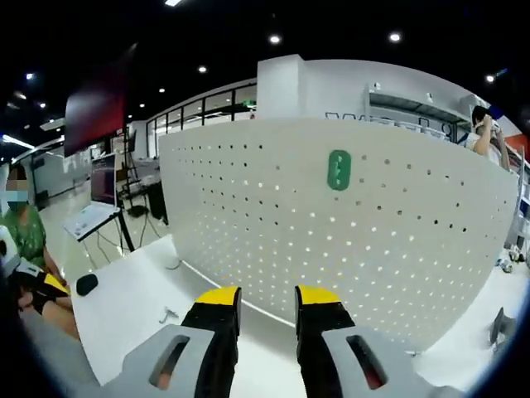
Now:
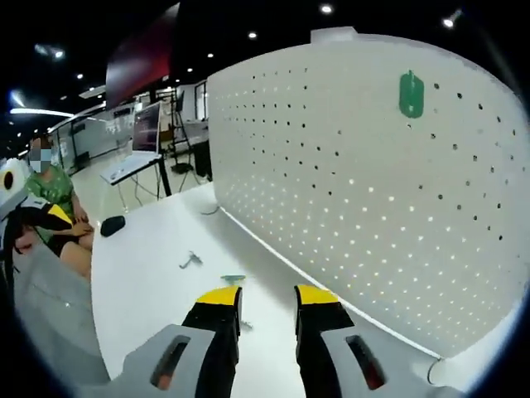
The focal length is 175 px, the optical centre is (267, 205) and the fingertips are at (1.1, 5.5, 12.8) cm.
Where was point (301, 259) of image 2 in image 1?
[272, 300]
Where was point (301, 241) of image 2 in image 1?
[270, 285]
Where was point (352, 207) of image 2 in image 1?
[314, 254]
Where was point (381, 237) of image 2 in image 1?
[343, 273]
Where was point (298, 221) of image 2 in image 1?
[265, 269]
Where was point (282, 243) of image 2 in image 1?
[253, 288]
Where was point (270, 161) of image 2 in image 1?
[230, 216]
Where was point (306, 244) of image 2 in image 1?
[276, 287]
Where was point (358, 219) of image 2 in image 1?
[321, 262]
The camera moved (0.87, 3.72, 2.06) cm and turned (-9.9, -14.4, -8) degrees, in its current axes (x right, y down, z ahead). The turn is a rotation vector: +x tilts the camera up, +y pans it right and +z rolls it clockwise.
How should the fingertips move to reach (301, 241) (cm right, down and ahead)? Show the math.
Match in image 1: (270, 285)
Lens distortion: too large to triangulate
Depth ≈ 28.7 cm
Right of the camera ≈ 5.6 cm
Down from the camera ≈ 6.2 cm
Offset = (right, down, depth) - fingertips = (5.6, 6.2, 28.7) - (1.1, 5.5, 12.8) = (4.5, 0.7, 15.9) cm
Is that point where the fingertips would close? no
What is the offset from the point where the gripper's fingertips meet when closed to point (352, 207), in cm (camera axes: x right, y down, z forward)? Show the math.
Match in image 1: (314, 254)
Lens distortion: too large to triangulate
Depth ≈ 19.4 cm
Right of the camera ≈ 10.2 cm
Down from the camera ≈ 0.3 cm
Offset = (right, down, depth) - fingertips = (10.2, 0.3, 19.4) - (1.1, 5.5, 12.8) = (9.1, -5.2, 6.6) cm
Is that point where the fingertips would close? no
